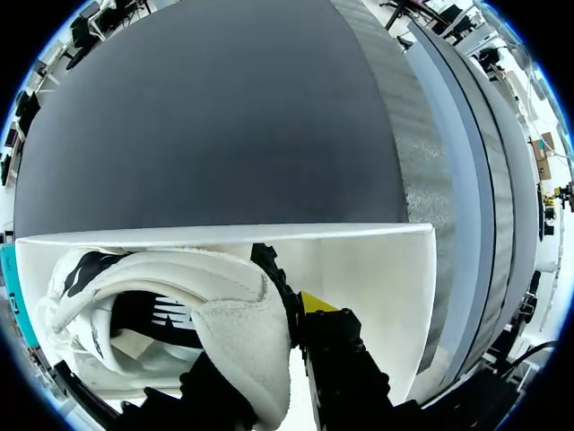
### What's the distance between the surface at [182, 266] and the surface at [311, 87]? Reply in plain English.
Straight-line distance, the surface at [182, 266] to the surface at [311, 87]: 24.0 centimeters.

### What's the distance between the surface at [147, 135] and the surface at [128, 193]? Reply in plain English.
Straight-line distance, the surface at [147, 135] to the surface at [128, 193]: 7.8 centimeters.

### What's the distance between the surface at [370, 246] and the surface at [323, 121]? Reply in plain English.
Straight-line distance, the surface at [370, 246] to the surface at [323, 121]: 16.3 centimeters.

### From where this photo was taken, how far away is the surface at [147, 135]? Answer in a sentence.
The surface at [147, 135] sits 17.7 centimeters from the camera.

